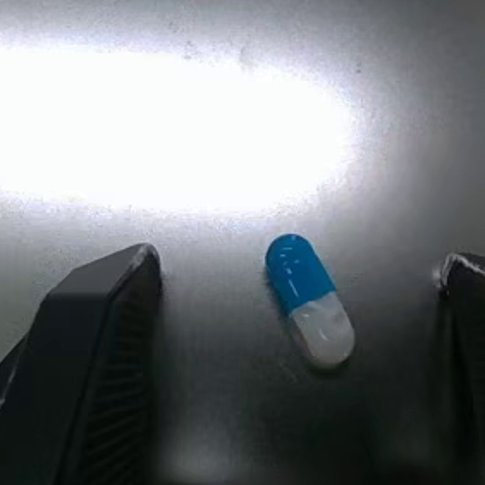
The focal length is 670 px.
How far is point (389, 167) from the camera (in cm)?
11.2
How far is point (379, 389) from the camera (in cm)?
10.1
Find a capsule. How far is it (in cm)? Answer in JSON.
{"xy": [300, 282], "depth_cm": 10.1}
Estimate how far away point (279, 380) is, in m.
0.101
